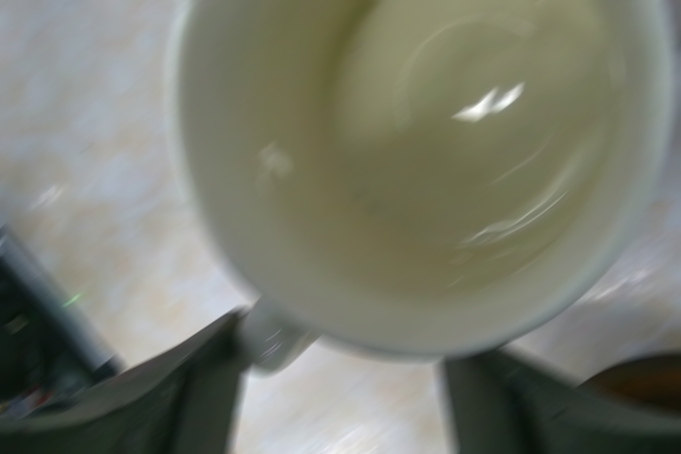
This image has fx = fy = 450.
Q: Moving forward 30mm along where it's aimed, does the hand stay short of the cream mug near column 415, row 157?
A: yes
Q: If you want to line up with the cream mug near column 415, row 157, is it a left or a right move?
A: right
